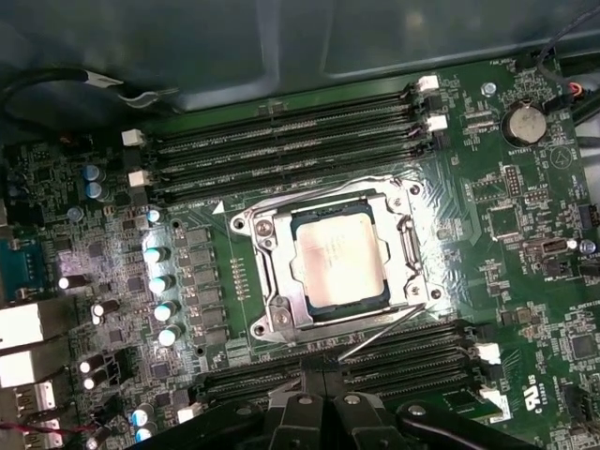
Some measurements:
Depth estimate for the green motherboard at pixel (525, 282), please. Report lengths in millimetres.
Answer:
198
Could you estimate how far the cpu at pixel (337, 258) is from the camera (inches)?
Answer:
7.3
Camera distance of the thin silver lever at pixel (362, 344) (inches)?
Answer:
7.5
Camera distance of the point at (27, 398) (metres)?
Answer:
0.171
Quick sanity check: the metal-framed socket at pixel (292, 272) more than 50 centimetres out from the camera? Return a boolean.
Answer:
False
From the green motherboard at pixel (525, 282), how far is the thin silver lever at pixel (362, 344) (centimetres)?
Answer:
9.4
